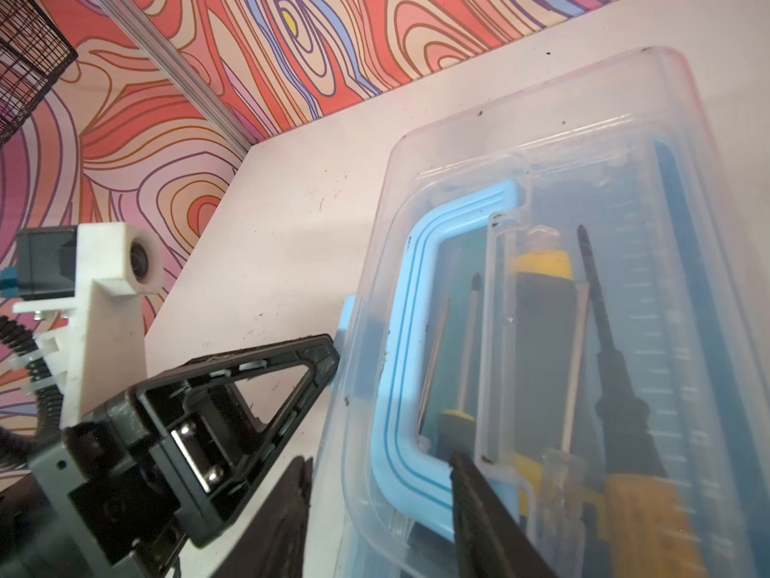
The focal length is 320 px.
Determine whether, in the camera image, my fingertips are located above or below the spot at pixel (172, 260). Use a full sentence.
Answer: In the camera image, the fingertips are below the spot at pixel (172, 260).
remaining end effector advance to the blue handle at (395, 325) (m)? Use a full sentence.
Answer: Projected onto the approach axis, the distance from the fingertips to the blue handle at (395, 325) comes to 0.061 m.
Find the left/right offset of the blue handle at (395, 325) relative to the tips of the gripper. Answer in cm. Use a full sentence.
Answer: The side-to-side move that centers the gripper on the blue handle at (395, 325) is 1.1 cm right.
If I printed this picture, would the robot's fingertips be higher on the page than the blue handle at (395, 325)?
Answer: No.
